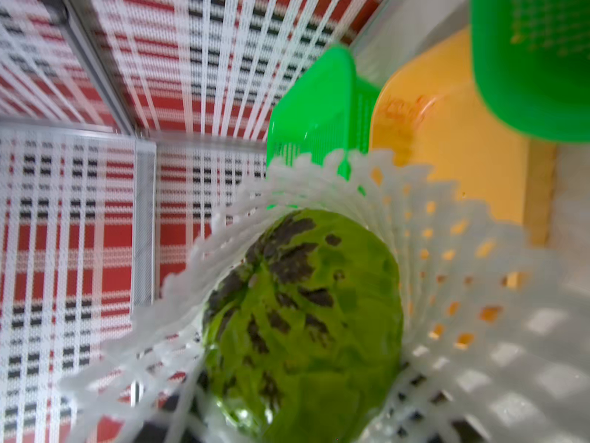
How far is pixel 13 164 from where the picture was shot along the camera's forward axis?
66.9cm

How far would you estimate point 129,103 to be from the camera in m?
0.637

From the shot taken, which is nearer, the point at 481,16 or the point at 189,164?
the point at 481,16

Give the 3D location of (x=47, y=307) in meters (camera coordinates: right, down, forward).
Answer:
(-0.646, 0.209, 0.662)

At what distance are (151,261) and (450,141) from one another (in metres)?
0.774

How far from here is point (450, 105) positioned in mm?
267

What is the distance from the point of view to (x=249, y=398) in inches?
2.78

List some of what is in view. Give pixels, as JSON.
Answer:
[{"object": "white foam net", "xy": [478, 325]}]

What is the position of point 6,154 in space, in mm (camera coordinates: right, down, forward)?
(-761, -165, 666)

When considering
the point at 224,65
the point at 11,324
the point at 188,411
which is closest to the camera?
the point at 188,411

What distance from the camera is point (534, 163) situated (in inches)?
6.99

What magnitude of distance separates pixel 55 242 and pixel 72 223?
59 mm

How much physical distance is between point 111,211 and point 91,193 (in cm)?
6.9

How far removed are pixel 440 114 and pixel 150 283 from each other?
0.787 meters

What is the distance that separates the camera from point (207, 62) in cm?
52.9

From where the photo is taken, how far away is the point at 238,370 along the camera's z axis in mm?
74

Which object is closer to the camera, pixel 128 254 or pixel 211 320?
pixel 211 320

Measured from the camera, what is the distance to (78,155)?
72.1cm
